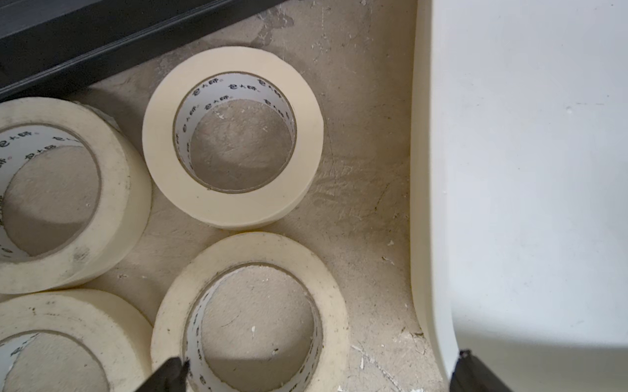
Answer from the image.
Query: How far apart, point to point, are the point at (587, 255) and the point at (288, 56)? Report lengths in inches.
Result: Best guess: 11.2 inches.
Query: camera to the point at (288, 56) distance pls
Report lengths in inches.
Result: It's about 10.7 inches away.
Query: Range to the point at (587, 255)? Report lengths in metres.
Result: 0.257 metres.
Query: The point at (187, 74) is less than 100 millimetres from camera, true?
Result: no
